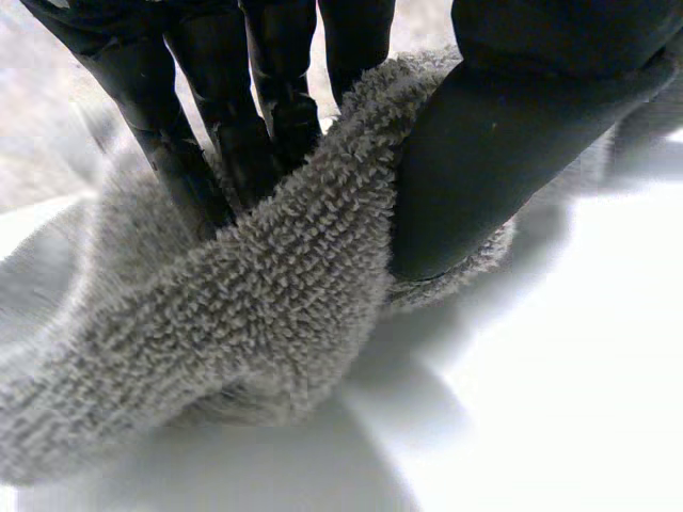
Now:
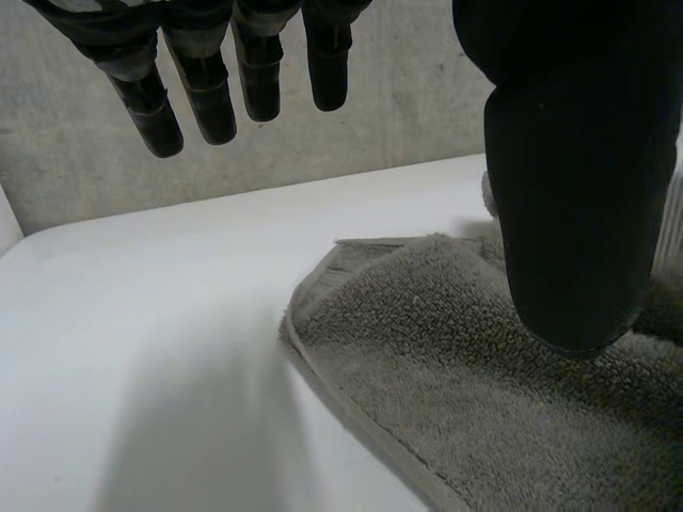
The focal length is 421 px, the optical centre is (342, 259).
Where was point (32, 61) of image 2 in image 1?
out of view
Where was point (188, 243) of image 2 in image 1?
out of view
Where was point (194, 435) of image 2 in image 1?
out of view
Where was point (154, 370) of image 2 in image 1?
out of view
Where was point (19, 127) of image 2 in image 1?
out of view
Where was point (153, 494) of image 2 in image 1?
out of view
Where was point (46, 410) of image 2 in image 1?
out of view
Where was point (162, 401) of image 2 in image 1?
out of view
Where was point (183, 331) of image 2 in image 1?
out of view
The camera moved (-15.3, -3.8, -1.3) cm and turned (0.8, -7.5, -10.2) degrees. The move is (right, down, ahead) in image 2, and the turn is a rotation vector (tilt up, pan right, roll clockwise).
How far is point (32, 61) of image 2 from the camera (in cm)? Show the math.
In image 1: out of view, so can't triangulate
Estimated depth ~ 52.9 cm
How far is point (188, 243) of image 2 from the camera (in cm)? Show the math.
In image 1: out of view, so can't triangulate
Estimated depth ~ 46.5 cm
